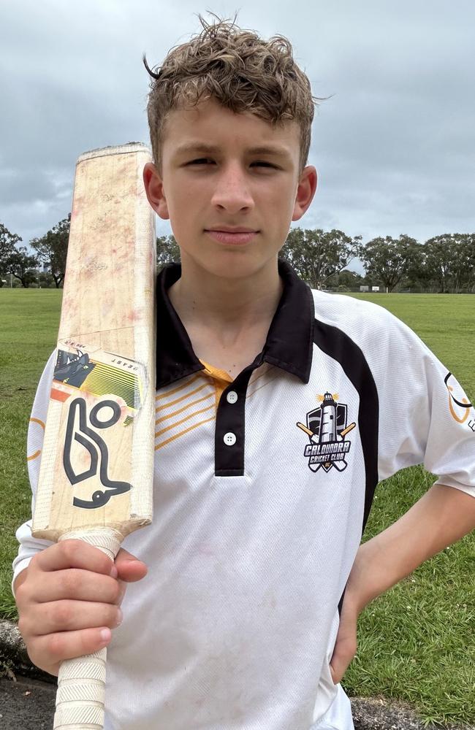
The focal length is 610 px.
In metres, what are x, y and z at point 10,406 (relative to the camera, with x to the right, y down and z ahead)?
(-2.30, 0.42, 6.23)

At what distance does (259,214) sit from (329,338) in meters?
0.35

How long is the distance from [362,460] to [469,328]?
50.4 feet

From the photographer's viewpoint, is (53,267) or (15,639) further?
(53,267)

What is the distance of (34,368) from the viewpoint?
862 cm

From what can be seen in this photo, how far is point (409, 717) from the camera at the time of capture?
2.15 meters

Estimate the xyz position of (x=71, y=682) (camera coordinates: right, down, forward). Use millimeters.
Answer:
(-251, 482, 931)

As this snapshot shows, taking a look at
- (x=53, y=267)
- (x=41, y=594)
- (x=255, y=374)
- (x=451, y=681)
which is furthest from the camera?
(x=53, y=267)

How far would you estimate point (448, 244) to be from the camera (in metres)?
70.5

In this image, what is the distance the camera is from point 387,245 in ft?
236

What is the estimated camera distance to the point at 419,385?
4.81ft

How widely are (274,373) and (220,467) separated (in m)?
0.25

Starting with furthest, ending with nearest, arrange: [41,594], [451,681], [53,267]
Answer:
[53,267] → [451,681] → [41,594]

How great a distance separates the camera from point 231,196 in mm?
1272

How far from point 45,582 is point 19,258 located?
7228 centimetres

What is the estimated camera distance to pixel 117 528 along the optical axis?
109 centimetres

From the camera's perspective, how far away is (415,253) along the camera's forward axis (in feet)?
235

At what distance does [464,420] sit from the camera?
4.81 feet

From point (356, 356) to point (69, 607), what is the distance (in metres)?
0.83

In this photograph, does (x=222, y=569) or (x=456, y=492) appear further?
(x=456, y=492)

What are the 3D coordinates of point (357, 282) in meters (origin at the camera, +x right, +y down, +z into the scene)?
(14.57, -10.05, 74.50)

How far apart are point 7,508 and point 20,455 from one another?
98cm

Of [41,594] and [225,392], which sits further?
[225,392]
